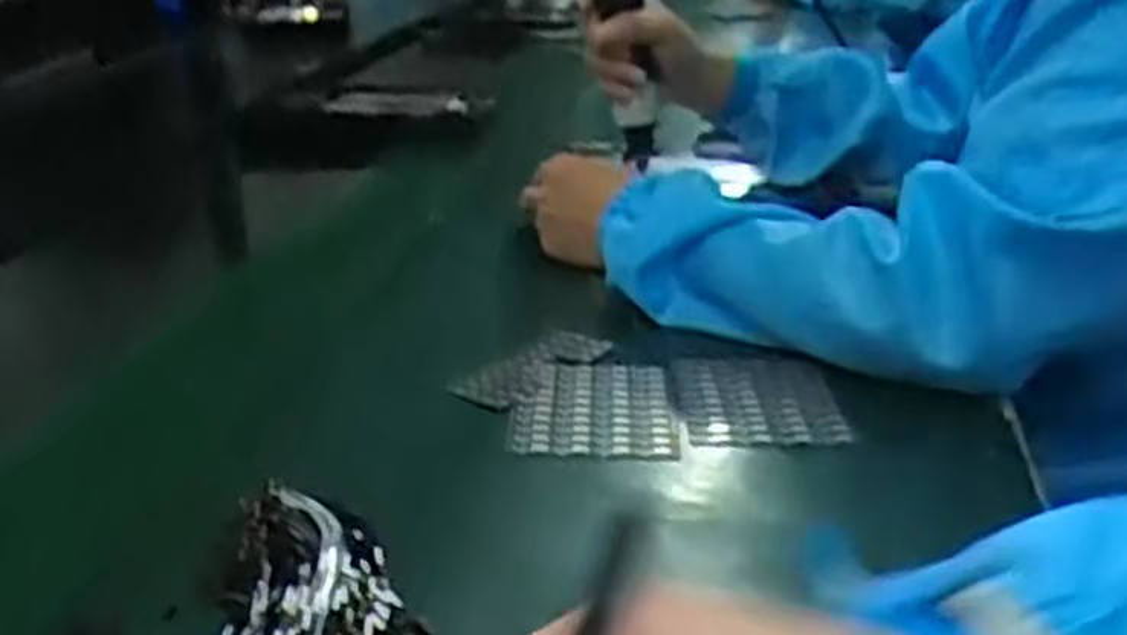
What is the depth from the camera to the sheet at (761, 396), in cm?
61.1
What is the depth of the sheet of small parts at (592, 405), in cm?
59.9
